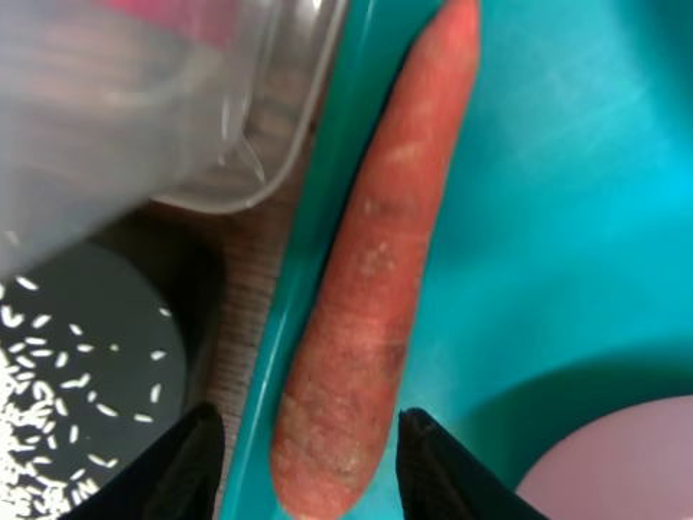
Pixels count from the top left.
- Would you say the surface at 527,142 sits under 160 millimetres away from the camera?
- Yes
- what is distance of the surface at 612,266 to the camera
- 116 millimetres
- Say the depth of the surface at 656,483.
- 107 millimetres
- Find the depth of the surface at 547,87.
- 106 millimetres
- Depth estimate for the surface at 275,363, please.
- 120 millimetres
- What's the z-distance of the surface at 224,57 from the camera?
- 107 millimetres
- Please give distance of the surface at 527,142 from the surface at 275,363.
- 81 millimetres
